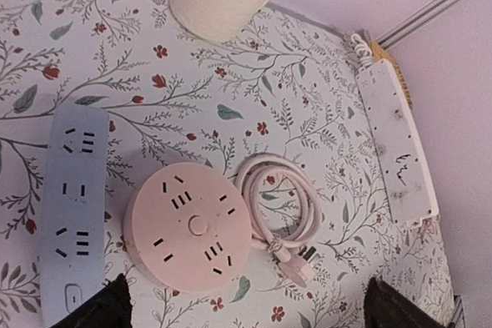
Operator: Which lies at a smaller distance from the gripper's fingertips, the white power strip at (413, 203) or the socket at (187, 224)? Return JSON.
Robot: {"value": "socket"}
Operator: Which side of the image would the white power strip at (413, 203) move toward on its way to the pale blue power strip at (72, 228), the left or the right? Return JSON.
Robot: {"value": "left"}
